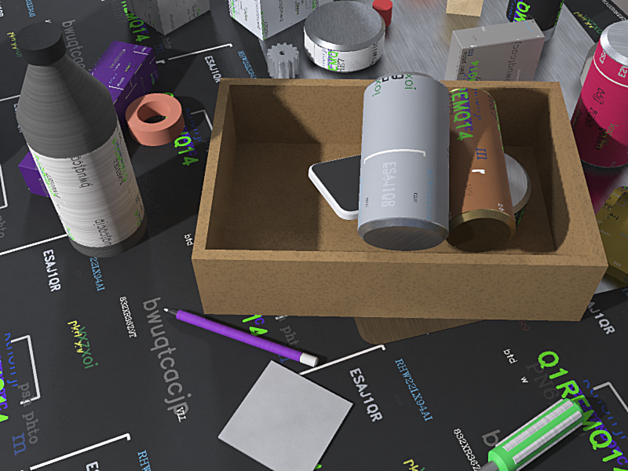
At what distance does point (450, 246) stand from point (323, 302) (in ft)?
0.422

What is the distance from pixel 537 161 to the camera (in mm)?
688

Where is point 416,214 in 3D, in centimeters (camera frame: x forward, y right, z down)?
(51.3, 7.1, -1.4)

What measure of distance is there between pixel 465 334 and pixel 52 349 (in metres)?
0.324

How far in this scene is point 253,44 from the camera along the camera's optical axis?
81.2cm

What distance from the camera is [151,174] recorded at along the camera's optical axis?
27.31 inches

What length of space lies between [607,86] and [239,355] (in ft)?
1.244

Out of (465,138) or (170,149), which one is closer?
(465,138)

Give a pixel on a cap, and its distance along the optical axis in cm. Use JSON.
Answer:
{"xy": [384, 9], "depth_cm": 80.8}

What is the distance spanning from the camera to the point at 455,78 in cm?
70.0

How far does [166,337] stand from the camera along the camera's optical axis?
1.921 ft

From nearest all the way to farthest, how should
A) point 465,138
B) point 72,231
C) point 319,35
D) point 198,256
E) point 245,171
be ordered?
point 198,256 < point 465,138 < point 72,231 < point 245,171 < point 319,35

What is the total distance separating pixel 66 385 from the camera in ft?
1.840

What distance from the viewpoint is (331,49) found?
0.754 m

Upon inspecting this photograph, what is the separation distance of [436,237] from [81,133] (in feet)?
0.866

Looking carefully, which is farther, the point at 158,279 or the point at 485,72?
the point at 485,72

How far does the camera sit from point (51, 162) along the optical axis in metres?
0.544

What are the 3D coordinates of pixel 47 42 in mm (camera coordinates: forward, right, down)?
(491, -176, -128)
